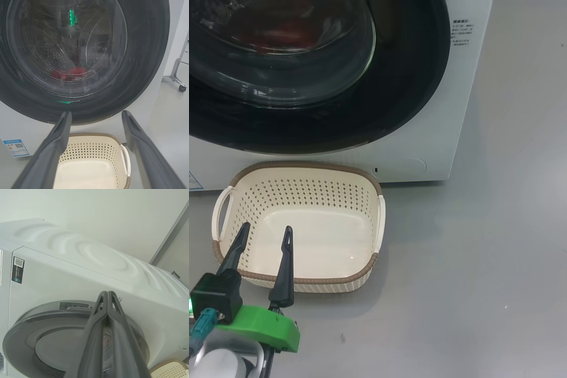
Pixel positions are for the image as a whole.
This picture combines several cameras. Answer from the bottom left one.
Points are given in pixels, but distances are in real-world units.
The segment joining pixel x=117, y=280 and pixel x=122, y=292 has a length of 33 mm.
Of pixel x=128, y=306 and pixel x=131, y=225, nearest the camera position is pixel x=128, y=306.
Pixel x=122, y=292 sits 276 mm from the camera.
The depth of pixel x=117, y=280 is 296 mm.
